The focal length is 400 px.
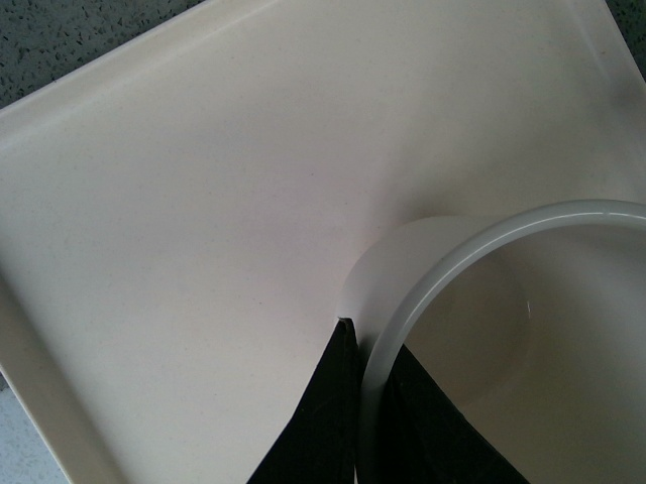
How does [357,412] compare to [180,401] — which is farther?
[180,401]

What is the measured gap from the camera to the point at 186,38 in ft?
0.59

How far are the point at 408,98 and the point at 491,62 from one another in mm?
43

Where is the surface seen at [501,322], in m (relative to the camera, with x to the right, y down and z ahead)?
(0.076, 0.031, 0.170)

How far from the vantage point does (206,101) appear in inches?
7.15

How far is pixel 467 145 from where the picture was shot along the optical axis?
186 millimetres

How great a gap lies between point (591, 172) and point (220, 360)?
194mm

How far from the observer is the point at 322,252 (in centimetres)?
18.4

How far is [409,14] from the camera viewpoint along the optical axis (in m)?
0.18

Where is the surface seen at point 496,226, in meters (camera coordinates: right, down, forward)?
(0.031, -0.004, 0.072)

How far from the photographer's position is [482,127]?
0.19 m

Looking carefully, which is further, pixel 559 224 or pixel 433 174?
pixel 433 174

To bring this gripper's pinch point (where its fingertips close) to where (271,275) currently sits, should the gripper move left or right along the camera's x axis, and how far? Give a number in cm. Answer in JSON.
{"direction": "left", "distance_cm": 3.2}

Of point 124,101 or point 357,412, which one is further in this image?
point 124,101

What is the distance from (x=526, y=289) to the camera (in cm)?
16.3

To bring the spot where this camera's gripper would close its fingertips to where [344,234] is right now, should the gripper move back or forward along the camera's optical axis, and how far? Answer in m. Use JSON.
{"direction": "forward", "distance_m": 0.083}

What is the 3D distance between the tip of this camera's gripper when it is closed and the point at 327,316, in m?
0.08

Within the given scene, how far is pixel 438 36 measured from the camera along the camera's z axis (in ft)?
0.61

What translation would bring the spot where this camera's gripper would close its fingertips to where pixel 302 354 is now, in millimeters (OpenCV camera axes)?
(-18, 27, 82)

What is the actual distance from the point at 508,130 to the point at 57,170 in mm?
207

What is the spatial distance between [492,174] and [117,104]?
0.571 feet

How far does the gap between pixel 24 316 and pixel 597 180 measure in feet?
0.89

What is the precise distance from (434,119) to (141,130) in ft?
0.44

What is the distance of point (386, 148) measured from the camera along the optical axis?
0.18 meters

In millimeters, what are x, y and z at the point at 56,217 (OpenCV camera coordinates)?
(-119, -14, 179)
